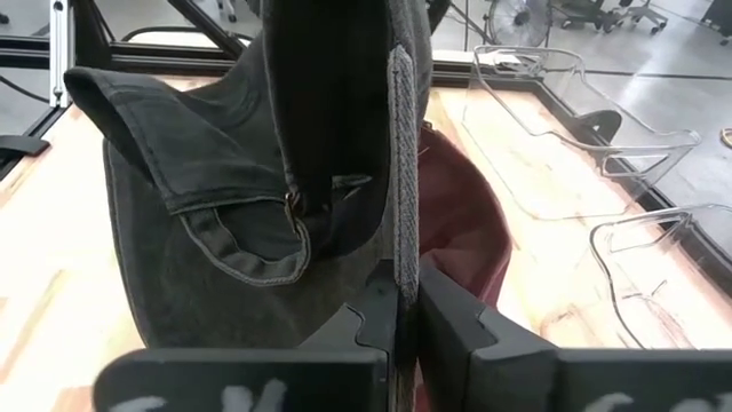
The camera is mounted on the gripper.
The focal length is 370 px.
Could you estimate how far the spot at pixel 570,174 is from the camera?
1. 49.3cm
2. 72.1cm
1
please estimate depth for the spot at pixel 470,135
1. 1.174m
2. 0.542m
2
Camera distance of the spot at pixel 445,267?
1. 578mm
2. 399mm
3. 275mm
3
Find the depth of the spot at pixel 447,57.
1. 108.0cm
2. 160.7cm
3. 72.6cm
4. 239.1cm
3
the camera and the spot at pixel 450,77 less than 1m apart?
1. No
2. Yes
2
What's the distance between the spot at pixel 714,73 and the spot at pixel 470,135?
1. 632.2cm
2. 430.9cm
2
